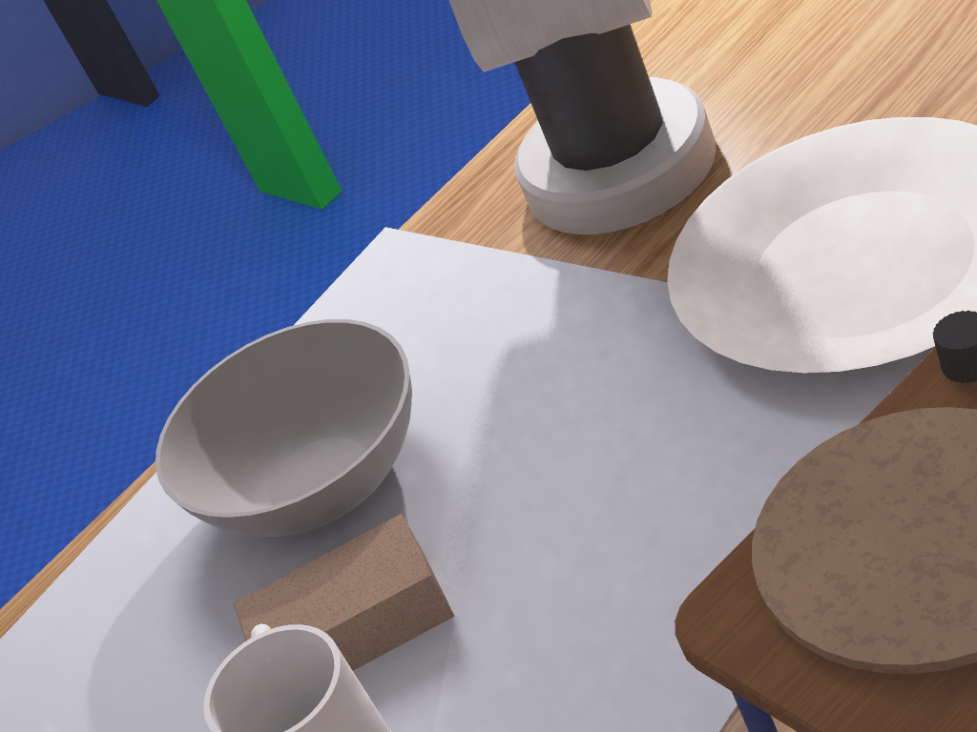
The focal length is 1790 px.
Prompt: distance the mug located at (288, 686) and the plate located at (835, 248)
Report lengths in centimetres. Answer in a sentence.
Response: The distance separating the mug located at (288, 686) and the plate located at (835, 248) is roughly 42.3 cm.

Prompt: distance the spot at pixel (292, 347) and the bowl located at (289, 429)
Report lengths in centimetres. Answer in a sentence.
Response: The distance separating the spot at pixel (292, 347) and the bowl located at (289, 429) is roughly 5.1 cm.

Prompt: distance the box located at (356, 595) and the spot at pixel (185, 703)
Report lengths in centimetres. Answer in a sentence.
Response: The distance separating the box located at (356, 595) and the spot at pixel (185, 703) is roughly 12.0 cm.

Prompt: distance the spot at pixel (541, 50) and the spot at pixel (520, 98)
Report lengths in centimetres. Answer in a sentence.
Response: The distance separating the spot at pixel (541, 50) and the spot at pixel (520, 98) is roughly 184.0 cm.

